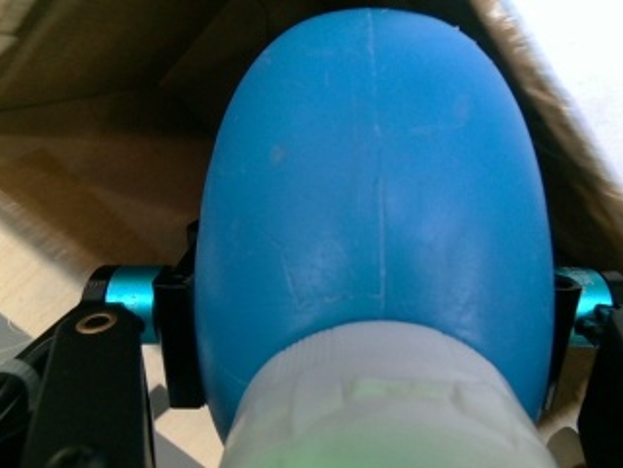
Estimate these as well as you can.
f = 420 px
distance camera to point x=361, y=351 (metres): 0.060
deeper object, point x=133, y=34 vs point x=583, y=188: point x=133, y=34
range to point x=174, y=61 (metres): 0.216
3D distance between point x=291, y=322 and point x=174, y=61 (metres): 0.192
